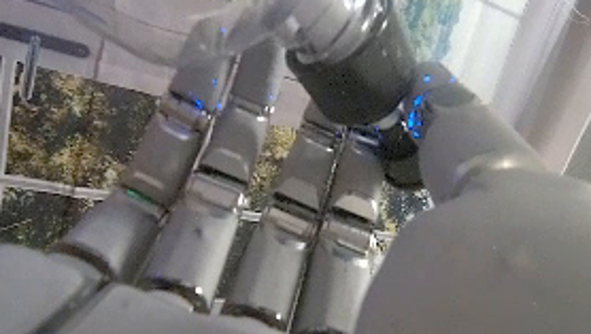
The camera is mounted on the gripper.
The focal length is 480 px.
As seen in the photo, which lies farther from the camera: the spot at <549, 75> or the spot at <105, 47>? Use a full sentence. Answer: In terms of distance to the camera, between the spot at <549, 75> and the spot at <105, 47> the larger belongs to the spot at <549, 75>.
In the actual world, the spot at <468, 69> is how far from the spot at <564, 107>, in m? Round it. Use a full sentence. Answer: Taking depth into account, the spot at <468, 69> and the spot at <564, 107> are 0.17 m apart.
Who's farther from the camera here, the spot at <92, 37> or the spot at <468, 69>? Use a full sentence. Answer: Comparing the spot at <92, 37> with the spot at <468, 69>, the object at greater depth is the spot at <468, 69>.
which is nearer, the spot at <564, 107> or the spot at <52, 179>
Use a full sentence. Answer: Out of the spot at <564, 107> and the spot at <52, 179>, closest to the camera is the spot at <52, 179>.
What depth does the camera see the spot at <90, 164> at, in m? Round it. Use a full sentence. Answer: Seen from the camera, the spot at <90, 164> lies at a depth of 0.53 m.
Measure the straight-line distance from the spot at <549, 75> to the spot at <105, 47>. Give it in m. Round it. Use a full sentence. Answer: The estimated distance from the spot at <105, 47> to the spot at <549, 75> is 0.61 m.
